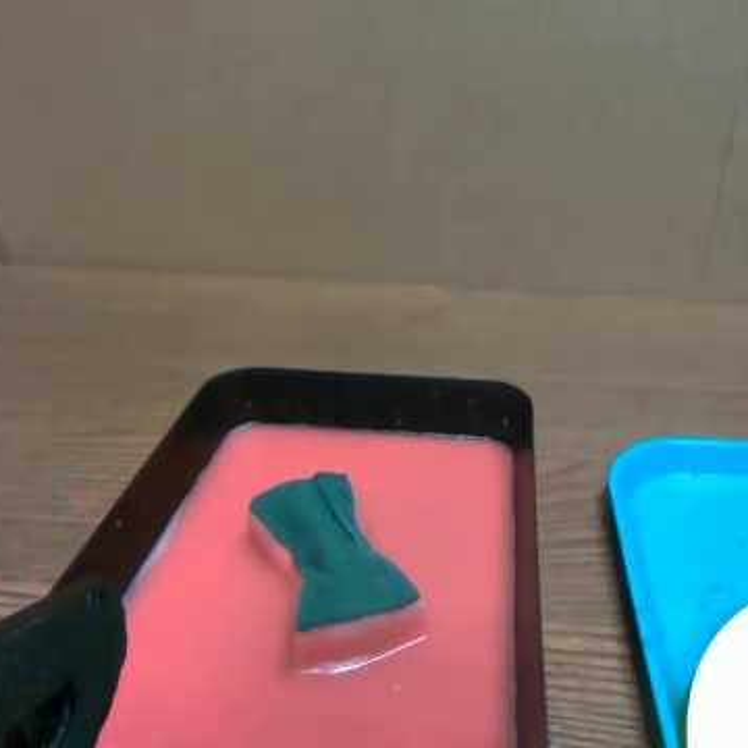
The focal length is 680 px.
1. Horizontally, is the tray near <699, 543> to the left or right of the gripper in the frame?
right
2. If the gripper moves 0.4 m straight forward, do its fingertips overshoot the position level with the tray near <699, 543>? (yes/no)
yes
